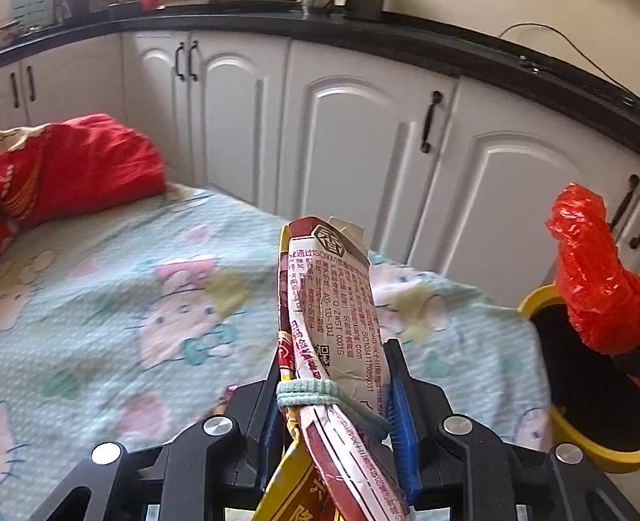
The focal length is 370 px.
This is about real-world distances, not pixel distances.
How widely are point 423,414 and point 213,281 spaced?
23.8 centimetres

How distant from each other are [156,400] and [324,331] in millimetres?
176

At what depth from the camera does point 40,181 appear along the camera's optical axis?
315 millimetres

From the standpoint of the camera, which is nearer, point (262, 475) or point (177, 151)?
point (262, 475)

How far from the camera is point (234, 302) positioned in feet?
0.937

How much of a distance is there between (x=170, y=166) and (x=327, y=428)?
4.497 ft

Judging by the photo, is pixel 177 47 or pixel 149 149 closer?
pixel 149 149

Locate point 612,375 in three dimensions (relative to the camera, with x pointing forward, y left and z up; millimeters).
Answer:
(405, -431, -168)

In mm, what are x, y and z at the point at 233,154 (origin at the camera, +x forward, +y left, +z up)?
(1029, 251, 308)

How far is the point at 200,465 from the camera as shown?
63mm

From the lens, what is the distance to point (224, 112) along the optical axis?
971 mm

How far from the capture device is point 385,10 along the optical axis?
1.046 metres

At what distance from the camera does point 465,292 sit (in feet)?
1.042

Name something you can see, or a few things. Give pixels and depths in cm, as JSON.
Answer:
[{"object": "white cabinets", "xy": [358, 138], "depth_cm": 76.5}, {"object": "folded snack packet", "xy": [334, 344], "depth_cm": 9.5}]

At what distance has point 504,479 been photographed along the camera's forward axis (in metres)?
0.056

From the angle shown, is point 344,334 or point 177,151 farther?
point 177,151

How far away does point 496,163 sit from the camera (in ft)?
2.009

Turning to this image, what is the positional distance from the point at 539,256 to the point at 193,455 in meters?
0.735
